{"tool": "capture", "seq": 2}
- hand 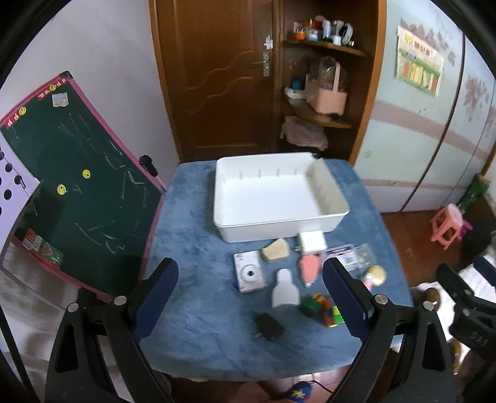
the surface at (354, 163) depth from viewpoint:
92.1 cm
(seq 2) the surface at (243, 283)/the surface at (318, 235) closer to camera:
the surface at (243, 283)
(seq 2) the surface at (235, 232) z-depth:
40.5 cm
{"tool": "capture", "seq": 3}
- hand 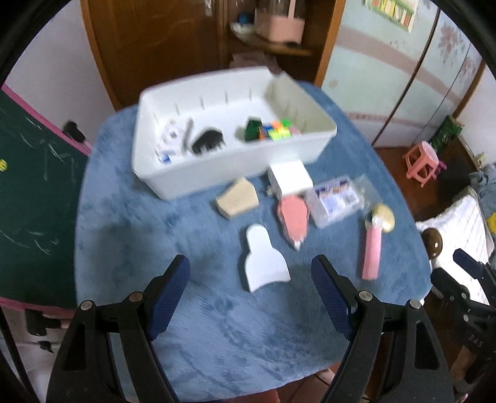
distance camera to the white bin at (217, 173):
26.2 cm
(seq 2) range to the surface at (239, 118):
137.8 cm
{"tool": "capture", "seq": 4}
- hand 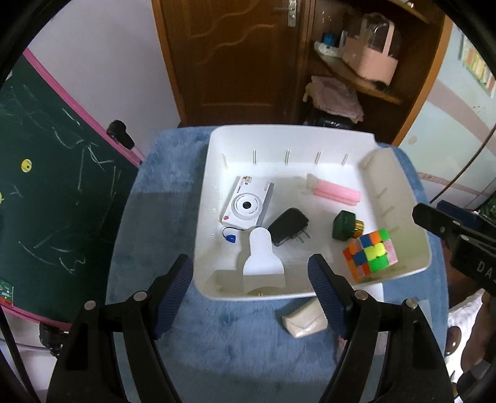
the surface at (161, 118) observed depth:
105.1 cm
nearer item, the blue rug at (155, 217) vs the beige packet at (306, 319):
the beige packet
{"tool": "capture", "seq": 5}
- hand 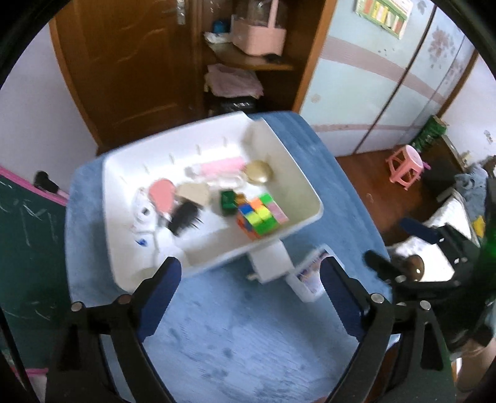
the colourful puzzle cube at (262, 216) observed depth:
27.8 cm
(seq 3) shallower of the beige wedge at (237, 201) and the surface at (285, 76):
the beige wedge at (237, 201)
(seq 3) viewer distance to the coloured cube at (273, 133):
28.5 cm
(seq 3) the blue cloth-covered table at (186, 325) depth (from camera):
20.3 cm
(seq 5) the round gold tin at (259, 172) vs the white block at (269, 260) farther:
the round gold tin
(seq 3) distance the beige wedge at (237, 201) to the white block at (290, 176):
8.7 cm
